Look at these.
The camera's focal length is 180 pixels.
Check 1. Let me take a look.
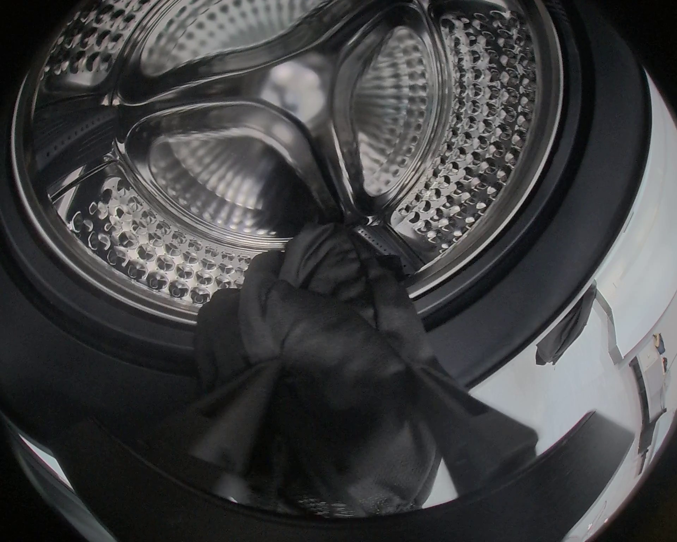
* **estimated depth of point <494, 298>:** 103 millimeters.
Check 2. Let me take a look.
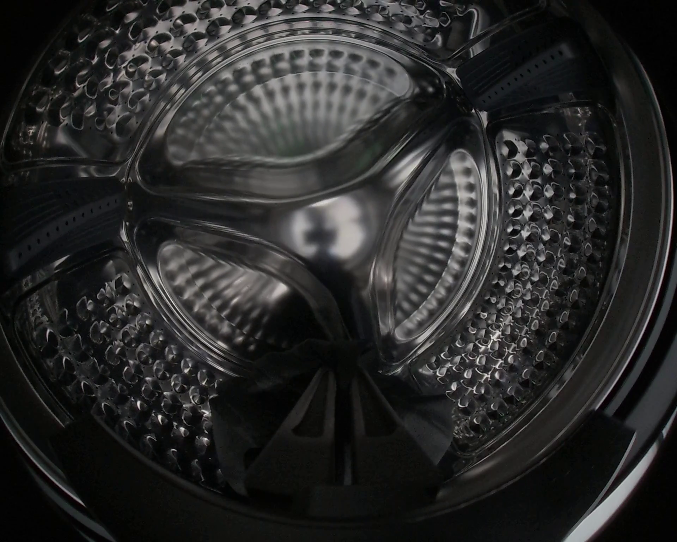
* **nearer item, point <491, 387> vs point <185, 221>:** Point <185, 221>.
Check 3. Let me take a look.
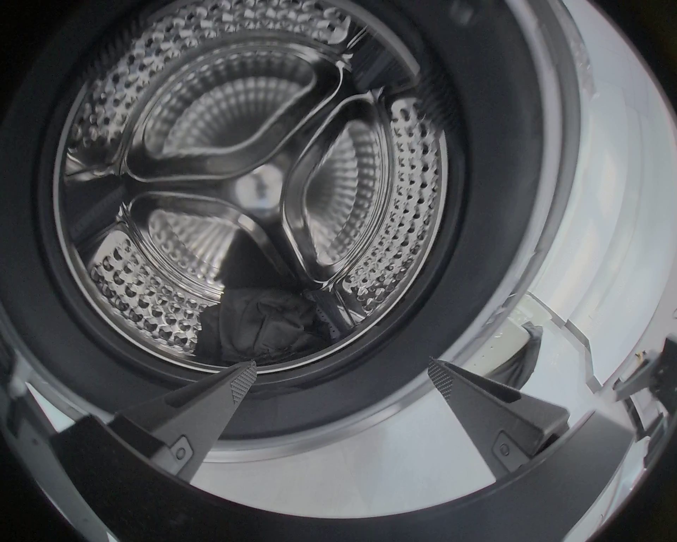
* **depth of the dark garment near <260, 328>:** 226 millimeters.
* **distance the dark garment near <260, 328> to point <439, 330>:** 210 millimeters.
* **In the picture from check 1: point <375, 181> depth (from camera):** 300 millimeters.
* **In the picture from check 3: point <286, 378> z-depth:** 175 millimeters.
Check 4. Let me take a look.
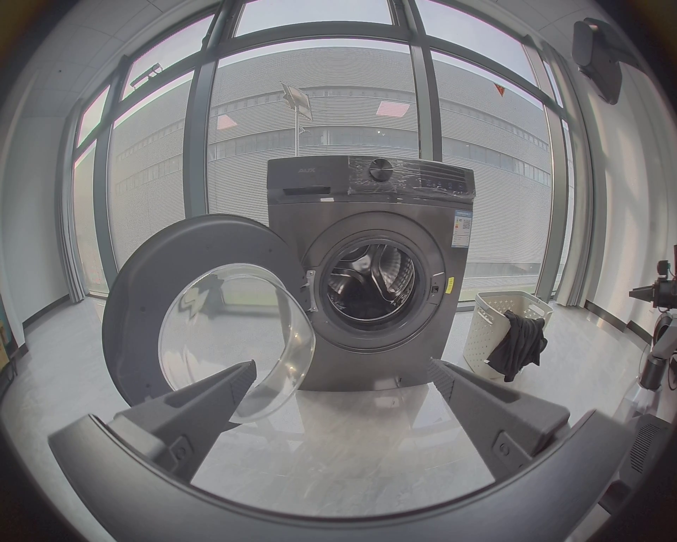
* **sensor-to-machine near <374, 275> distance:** 809 millimeters.
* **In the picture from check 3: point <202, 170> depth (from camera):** 221 millimeters.
